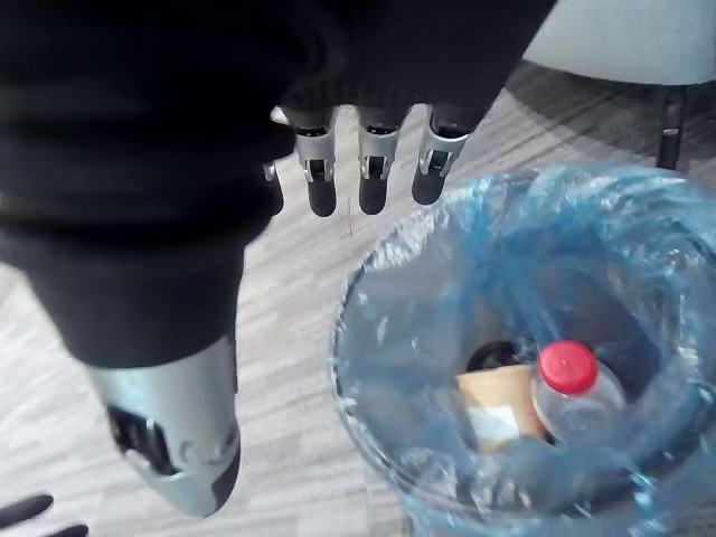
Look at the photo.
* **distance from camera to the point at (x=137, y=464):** 9.2 centimeters.
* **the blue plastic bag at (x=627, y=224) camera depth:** 19.5 centimeters.
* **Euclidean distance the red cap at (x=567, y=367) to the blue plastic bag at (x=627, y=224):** 10.5 centimeters.
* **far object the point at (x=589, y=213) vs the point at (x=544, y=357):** The point at (x=544, y=357).
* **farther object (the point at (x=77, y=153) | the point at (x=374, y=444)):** The point at (x=374, y=444).
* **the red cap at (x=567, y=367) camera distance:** 24.1 centimeters.
